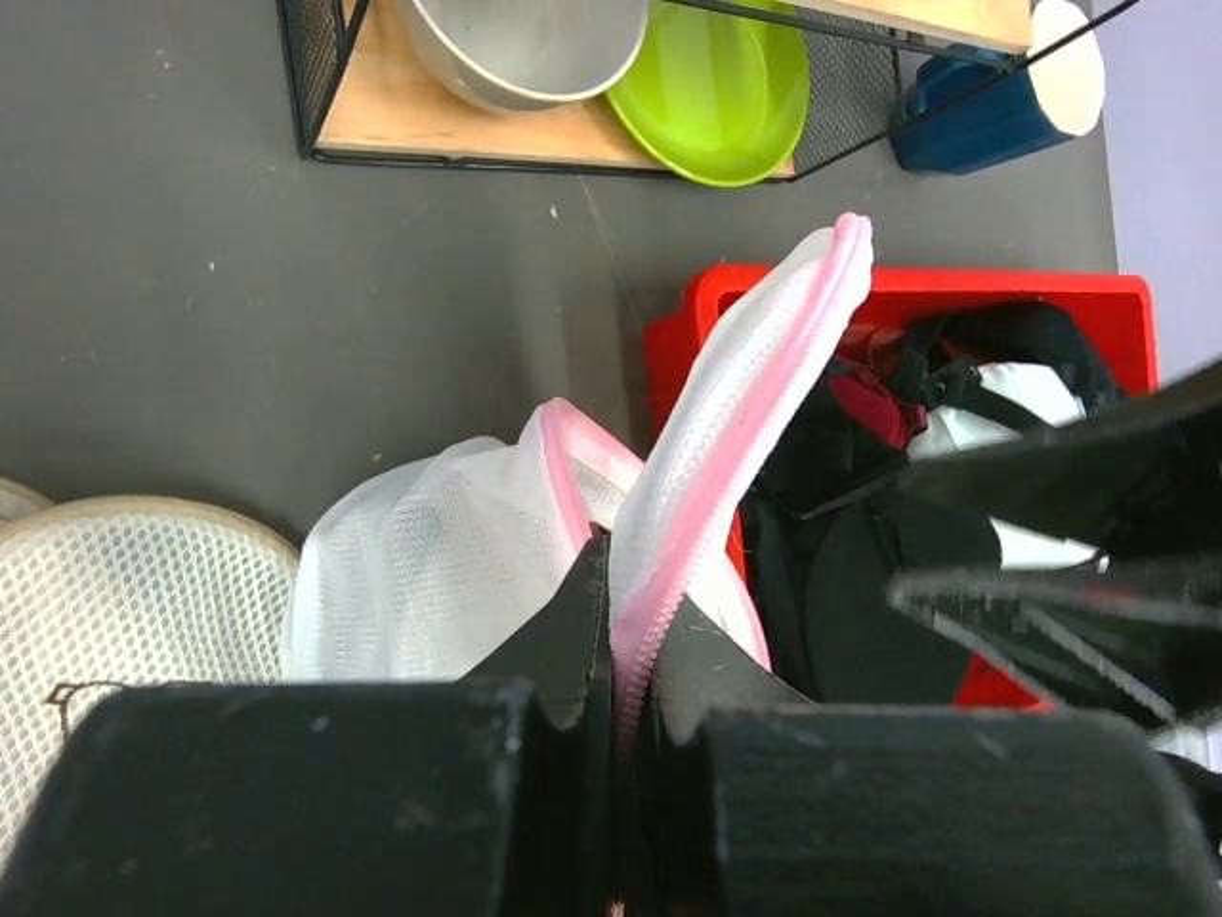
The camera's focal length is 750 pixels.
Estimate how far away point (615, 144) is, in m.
0.402
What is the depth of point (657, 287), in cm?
43.2
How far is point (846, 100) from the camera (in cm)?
51.5
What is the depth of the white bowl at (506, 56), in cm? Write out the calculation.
Real size ≈ 9.5 cm
Opposite edges: (417, 55), (634, 55)
Size in the image = 634 - 417 = 217 px
Distance = focal length * real size / size in the image = 750 * 9.5 / 217 = 32.8 cm
